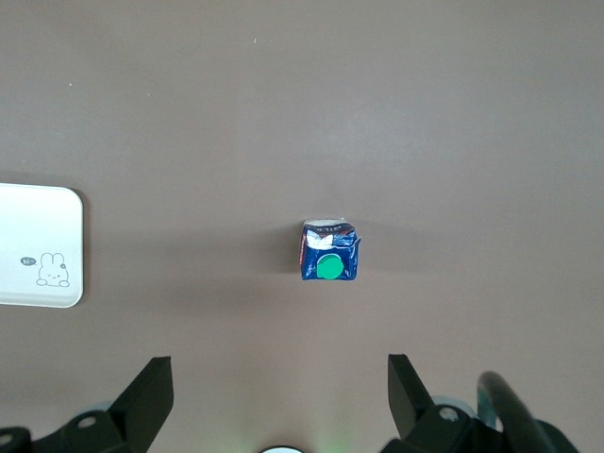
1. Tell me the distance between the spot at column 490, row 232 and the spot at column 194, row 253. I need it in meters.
Close to 0.535 meters.
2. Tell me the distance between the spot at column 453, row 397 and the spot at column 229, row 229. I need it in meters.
Close to 0.534 meters.
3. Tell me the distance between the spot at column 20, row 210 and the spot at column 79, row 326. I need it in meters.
Close to 0.233 meters.
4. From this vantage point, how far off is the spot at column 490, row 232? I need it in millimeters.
It's 656 millimeters away.
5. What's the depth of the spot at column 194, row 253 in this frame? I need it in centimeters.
I'd say 66.0 centimeters.
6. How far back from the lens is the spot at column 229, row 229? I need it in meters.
Around 0.654 meters.
